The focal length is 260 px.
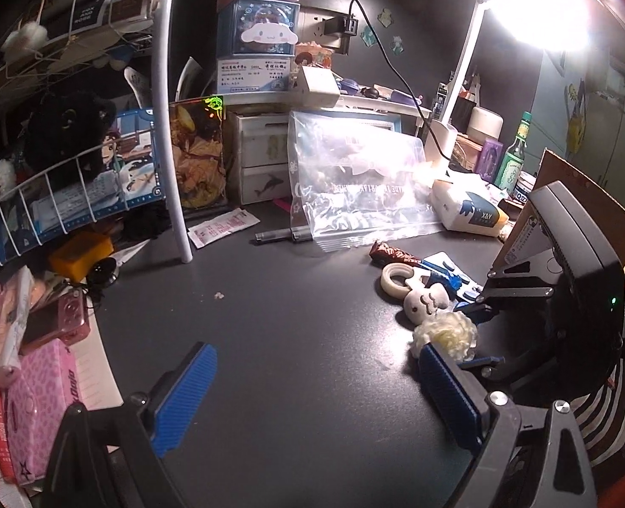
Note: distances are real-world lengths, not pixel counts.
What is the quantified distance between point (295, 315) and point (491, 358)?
162 mm

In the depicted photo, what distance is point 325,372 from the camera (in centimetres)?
17.8

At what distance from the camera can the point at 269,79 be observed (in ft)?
0.89

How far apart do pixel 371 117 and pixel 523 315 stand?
0.34 meters

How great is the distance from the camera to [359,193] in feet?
1.04

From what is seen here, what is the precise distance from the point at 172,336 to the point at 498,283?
0.28 meters

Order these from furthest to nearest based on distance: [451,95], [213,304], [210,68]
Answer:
[451,95], [210,68], [213,304]

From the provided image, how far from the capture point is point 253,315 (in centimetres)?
21.4

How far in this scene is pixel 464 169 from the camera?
485 mm

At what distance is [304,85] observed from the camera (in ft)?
0.86

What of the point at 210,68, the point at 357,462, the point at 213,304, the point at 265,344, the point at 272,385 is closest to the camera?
the point at 357,462

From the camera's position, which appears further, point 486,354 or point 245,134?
point 245,134

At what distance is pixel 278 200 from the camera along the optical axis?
0.37m

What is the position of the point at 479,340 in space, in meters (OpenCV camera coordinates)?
(0.163, 0.082, 0.206)

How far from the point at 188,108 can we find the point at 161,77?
10.8 centimetres

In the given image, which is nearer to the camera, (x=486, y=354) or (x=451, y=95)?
(x=486, y=354)

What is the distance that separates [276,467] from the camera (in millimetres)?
120

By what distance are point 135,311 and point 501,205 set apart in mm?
550

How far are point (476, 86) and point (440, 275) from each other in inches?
25.61

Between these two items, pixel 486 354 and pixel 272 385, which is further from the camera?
pixel 486 354

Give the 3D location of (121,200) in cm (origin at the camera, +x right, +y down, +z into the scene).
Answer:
(-18.0, -5.4, 19.4)

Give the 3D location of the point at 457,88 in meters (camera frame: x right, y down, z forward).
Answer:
(0.287, -0.339, 0.384)

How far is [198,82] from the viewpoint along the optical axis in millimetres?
287
